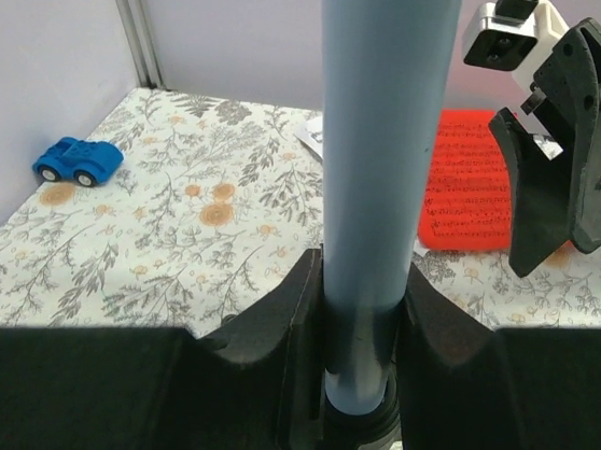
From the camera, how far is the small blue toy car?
It's about 57.1 centimeters away.
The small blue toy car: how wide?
Best guess: 5.1 centimeters.
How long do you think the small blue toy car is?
It's 9.2 centimeters long.
